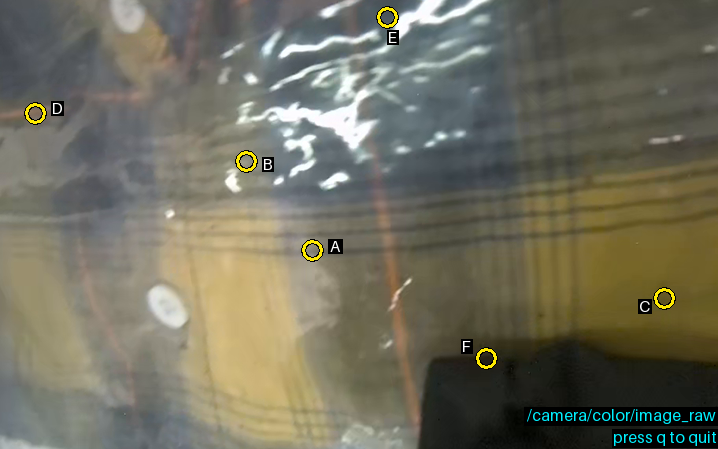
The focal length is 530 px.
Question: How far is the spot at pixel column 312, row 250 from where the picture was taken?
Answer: About 114 mm.

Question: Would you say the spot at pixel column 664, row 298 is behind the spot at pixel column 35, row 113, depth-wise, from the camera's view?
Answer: No.

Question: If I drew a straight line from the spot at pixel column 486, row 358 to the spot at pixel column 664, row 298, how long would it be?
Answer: About 33 mm.

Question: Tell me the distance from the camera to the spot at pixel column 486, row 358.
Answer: About 101 mm.

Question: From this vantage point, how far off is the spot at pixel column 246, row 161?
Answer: About 117 mm.

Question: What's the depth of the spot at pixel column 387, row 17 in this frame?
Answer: About 91 mm.

